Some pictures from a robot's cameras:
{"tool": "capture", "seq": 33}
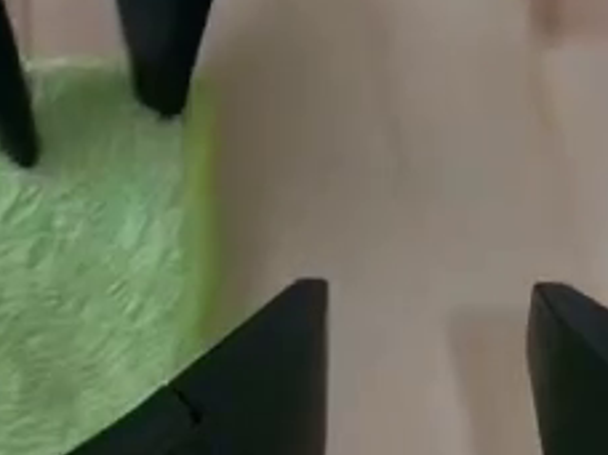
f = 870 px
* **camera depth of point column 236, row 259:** 18.0 centimeters
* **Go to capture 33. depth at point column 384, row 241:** 18.7 centimeters
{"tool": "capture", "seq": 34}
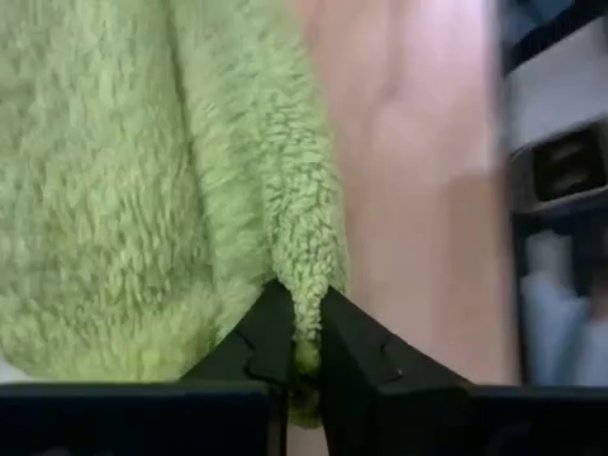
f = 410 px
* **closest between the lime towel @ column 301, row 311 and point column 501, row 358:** The lime towel @ column 301, row 311
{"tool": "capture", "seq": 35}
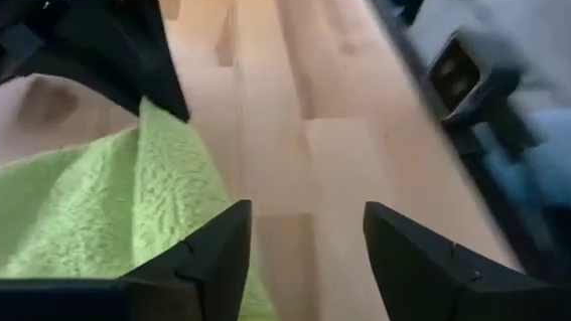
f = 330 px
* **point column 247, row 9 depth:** 28.3 centimeters
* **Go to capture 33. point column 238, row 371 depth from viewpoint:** 7.8 centimeters
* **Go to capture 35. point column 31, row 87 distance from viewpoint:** 20.8 centimeters
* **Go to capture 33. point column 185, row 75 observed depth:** 16.4 centimeters
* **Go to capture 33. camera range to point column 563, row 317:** 9.3 centimeters
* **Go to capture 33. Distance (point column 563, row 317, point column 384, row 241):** 9.4 centimeters
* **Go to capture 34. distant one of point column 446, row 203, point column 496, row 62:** Point column 496, row 62
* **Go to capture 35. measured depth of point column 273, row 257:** 15.8 centimeters
